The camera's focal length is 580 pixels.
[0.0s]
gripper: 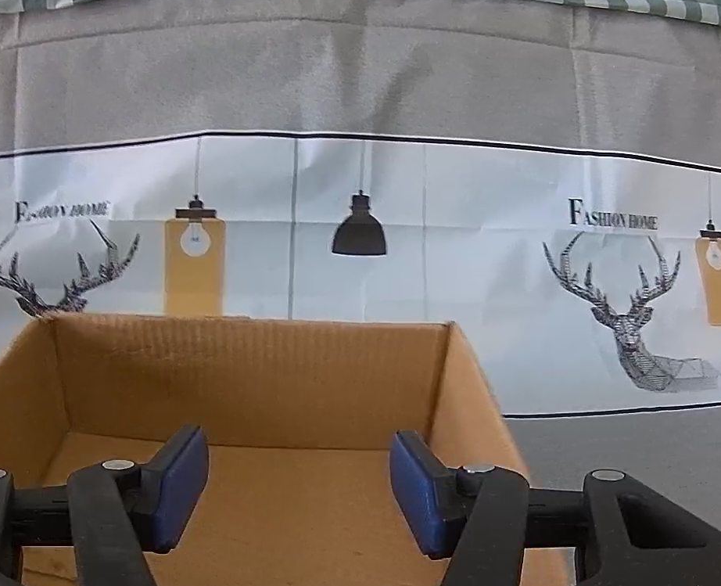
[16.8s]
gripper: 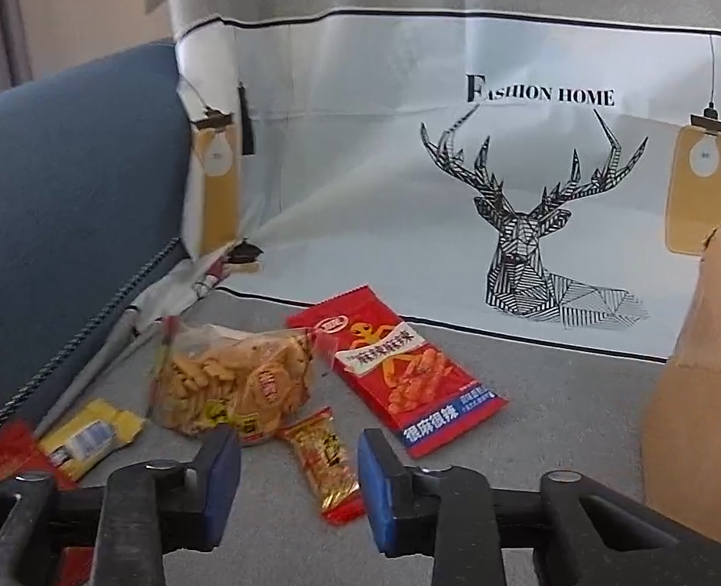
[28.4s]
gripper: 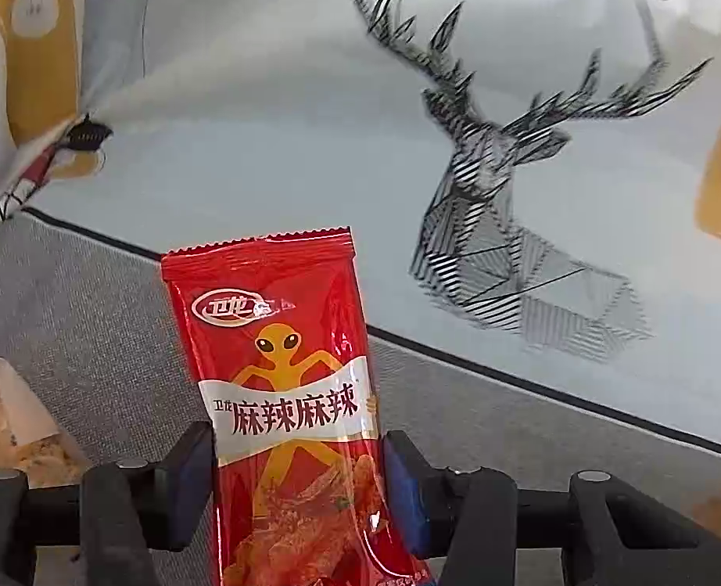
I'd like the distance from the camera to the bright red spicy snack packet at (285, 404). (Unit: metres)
0.141
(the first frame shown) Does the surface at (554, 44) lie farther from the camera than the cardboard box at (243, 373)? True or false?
True.
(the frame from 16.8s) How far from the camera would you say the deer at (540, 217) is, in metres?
0.449
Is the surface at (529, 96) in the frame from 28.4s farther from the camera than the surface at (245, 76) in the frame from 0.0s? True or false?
False.
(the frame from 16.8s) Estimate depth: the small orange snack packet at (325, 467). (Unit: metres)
0.265
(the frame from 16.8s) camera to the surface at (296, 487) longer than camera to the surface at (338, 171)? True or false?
False.
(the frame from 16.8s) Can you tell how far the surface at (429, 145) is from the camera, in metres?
0.447
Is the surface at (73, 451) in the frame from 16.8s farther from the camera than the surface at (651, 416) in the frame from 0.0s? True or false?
False.
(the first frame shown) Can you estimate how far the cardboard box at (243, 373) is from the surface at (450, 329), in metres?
0.133
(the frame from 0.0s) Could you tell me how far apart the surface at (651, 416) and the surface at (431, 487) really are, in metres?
0.478
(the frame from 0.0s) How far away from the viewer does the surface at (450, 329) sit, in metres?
0.361
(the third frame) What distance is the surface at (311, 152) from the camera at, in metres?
0.292
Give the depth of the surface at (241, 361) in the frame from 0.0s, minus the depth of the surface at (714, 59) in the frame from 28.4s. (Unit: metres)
0.118
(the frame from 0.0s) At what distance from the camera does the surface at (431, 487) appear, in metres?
0.093
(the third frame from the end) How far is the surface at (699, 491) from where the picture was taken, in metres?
0.389
